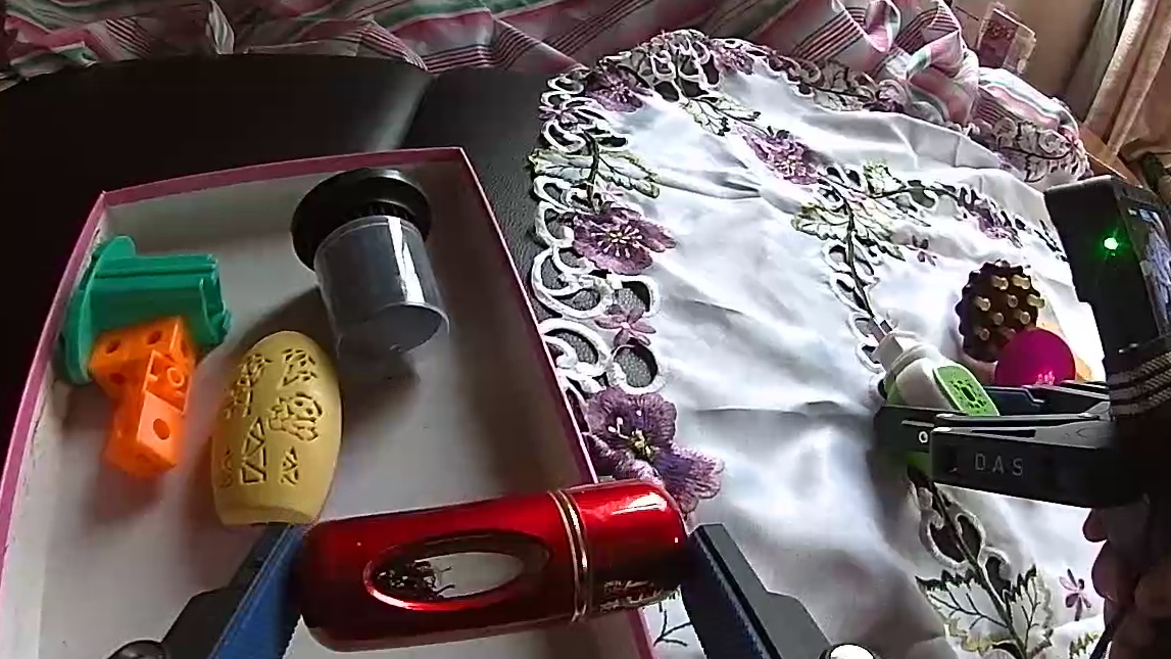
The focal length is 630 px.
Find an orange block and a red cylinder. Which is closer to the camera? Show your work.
Orange block: pixel (143, 439), depth ≈ 18.3 cm
Red cylinder: pixel (506, 564), depth ≈ 10.0 cm
Comparison: 10.0 < 18.3
Closer: red cylinder
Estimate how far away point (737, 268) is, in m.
0.316
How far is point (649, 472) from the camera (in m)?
0.220
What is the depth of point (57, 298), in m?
0.212
